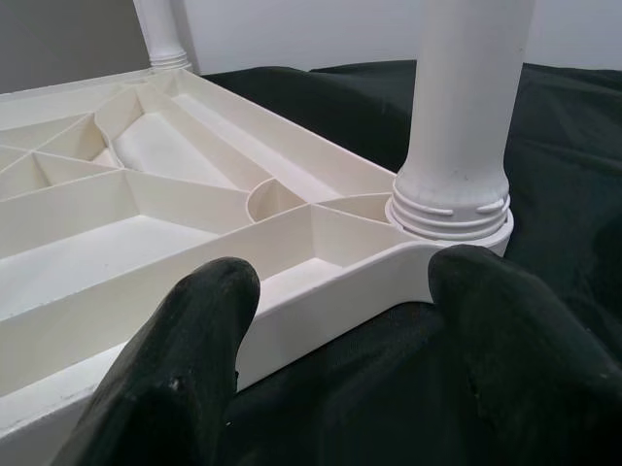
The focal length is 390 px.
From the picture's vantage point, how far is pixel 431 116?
0.512 feet

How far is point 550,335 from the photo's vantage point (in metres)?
0.061

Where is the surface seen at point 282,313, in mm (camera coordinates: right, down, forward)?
(-11, 33, 151)

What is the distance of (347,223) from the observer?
19.4 cm

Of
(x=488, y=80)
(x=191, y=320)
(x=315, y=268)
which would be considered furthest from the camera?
(x=315, y=268)

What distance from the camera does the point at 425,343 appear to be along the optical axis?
0.173 m

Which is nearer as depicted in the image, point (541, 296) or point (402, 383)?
point (541, 296)

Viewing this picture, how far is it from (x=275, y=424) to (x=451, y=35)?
154 mm

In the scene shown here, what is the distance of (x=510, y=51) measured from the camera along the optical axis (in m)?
0.134

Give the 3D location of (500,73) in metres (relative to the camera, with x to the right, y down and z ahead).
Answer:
(0.067, -0.055, 0.138)

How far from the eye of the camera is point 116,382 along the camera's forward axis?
5.7cm

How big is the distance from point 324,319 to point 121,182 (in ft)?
0.556

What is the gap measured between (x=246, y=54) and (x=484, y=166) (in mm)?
435

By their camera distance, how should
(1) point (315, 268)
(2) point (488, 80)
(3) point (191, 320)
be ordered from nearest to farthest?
(3) point (191, 320) < (2) point (488, 80) < (1) point (315, 268)

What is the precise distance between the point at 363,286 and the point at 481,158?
71 mm

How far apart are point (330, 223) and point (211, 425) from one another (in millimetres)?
139

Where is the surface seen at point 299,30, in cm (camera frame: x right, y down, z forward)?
(-1.4, -24.5, 48.5)

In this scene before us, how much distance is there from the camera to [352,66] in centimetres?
50.0

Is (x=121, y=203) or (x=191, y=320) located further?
(x=121, y=203)

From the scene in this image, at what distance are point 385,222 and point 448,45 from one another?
78 mm

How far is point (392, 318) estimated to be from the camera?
0.609 feet

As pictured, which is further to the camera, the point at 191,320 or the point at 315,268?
the point at 315,268

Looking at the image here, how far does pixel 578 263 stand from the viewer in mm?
199
